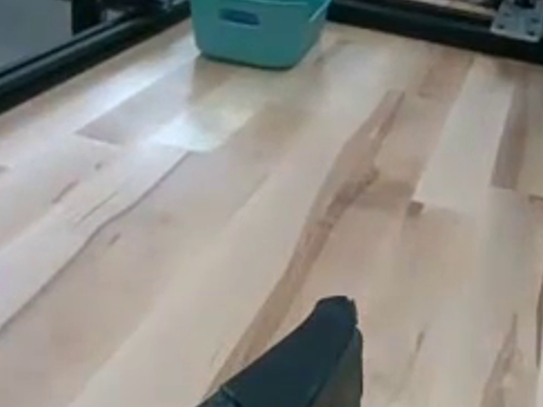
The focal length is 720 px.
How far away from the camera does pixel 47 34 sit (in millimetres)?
3013

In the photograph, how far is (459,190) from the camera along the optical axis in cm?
45.2

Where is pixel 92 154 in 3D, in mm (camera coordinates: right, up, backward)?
(-106, 30, -468)

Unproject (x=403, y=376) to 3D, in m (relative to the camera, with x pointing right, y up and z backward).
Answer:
(0.058, -0.075, -0.308)

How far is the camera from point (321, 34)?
27.65 inches

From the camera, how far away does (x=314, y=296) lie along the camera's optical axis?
13.95 inches

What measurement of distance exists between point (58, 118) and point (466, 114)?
296 millimetres

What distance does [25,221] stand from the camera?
0.402m

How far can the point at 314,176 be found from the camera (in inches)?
18.01

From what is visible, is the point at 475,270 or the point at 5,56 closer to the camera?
the point at 475,270

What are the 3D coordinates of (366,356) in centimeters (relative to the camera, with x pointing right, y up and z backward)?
(4.3, -6.8, -31.9)

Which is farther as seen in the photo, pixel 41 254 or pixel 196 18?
pixel 196 18

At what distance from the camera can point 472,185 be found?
45.9 centimetres

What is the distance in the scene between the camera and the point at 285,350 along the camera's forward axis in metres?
0.087

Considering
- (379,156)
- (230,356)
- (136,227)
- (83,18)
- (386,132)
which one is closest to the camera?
(230,356)

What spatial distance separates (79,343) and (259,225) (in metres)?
0.122

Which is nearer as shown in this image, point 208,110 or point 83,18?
point 208,110

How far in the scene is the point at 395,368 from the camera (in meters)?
0.313

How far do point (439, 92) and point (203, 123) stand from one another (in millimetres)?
207

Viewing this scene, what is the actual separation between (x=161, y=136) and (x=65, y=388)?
0.742ft

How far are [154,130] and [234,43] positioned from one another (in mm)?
140

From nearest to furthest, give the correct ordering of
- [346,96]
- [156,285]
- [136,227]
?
[156,285] → [136,227] → [346,96]

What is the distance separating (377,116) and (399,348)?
10.24 inches
